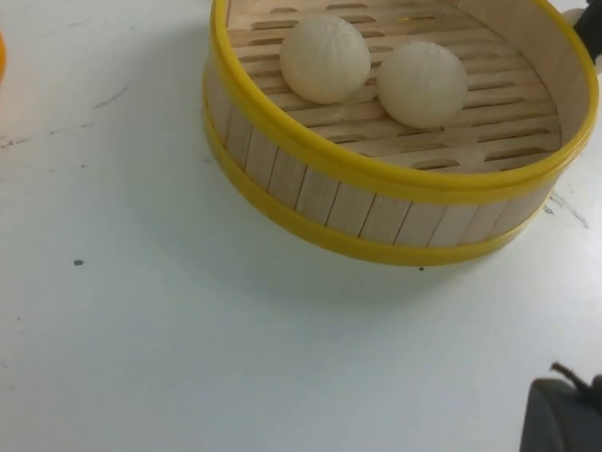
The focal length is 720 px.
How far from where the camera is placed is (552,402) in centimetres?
10.5

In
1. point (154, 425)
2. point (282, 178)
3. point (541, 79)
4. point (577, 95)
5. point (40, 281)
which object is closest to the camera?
point (154, 425)

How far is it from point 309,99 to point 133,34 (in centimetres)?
13.6

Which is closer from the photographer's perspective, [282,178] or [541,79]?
[282,178]

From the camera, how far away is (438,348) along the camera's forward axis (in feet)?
1.20

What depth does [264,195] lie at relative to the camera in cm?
38.8

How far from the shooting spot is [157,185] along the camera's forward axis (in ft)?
1.29

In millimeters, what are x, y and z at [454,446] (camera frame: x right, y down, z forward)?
(71, 102, 334)

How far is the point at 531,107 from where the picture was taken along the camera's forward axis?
451mm

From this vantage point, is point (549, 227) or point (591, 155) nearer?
point (549, 227)

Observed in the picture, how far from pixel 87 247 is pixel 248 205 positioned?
0.293 ft

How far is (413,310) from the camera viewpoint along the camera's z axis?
37.8 cm

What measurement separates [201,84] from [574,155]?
0.22 meters

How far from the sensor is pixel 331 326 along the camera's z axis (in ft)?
1.18

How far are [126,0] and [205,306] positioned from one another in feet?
0.79

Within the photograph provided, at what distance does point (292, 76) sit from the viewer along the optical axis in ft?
1.31

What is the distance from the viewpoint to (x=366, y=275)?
38.6 centimetres

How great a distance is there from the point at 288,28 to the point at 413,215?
0.524 feet

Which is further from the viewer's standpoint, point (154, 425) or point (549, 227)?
point (549, 227)

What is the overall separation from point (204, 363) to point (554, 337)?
7.36 inches

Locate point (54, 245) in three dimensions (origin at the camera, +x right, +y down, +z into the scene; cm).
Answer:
(-12.1, 1.0, 35.7)

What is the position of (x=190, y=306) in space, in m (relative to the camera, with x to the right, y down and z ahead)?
(-0.054, 0.039, 0.351)

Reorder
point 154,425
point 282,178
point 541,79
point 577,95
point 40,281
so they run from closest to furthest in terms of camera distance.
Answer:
point 154,425 → point 40,281 → point 282,178 → point 577,95 → point 541,79
